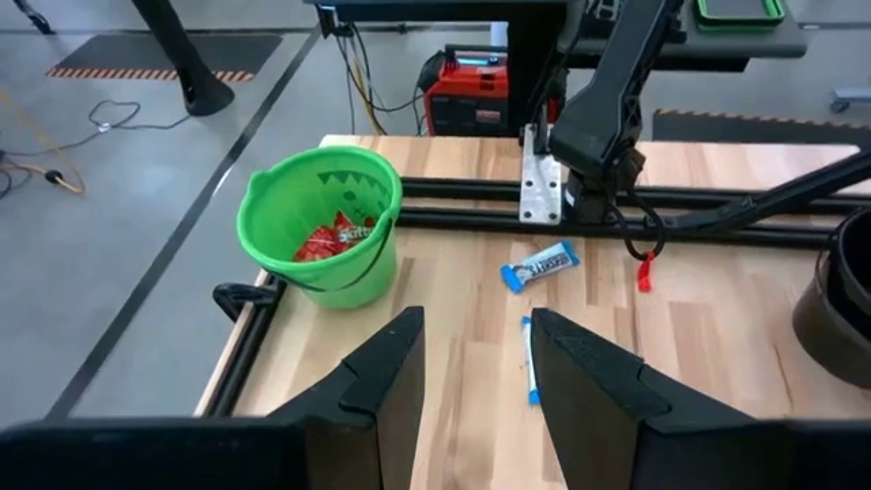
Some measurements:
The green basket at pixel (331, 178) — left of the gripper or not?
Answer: yes
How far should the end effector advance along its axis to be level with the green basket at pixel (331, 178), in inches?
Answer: 16.3 in
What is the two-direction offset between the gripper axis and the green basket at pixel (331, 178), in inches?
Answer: left: 5.4 in, down: 1.7 in
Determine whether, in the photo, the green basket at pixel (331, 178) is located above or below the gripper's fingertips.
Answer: above
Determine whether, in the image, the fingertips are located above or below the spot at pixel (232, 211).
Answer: below
